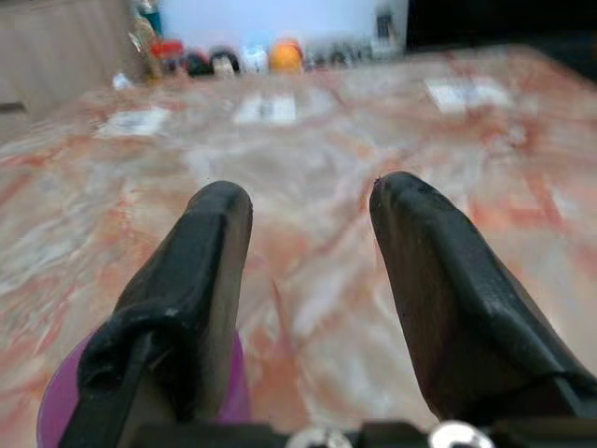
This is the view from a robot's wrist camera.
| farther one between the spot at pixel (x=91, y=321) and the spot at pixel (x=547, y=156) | the spot at pixel (x=547, y=156) |
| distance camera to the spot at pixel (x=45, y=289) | 29.8 centimetres |
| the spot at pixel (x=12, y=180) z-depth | 46.5 centimetres |
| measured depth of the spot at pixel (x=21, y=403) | 22.2 centimetres |
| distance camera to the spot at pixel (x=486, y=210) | 31.0 centimetres |
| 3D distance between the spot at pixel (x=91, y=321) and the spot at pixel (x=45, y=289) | 6.7 centimetres |
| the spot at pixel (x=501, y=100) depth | 50.1 centimetres |
